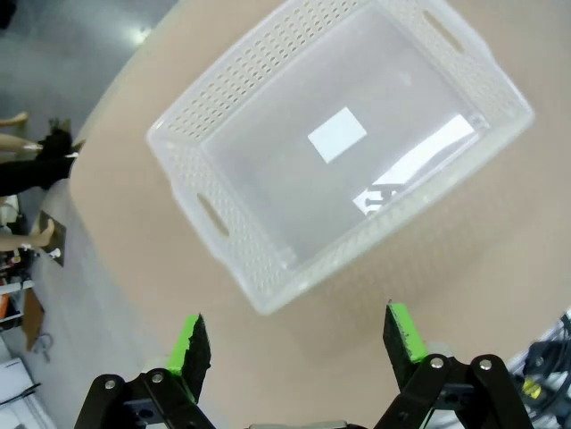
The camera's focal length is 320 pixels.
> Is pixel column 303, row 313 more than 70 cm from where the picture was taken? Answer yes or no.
No.
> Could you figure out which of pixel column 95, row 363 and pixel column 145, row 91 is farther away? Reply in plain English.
Of pixel column 95, row 363 and pixel column 145, row 91, the more remote from the camera is pixel column 95, row 363.
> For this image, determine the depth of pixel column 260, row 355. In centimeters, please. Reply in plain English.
The estimated depth of pixel column 260, row 355 from the camera is 35.3 cm.
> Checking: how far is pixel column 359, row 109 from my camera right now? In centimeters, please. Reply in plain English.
Relative to the camera, pixel column 359, row 109 sits at a depth of 30.4 cm.
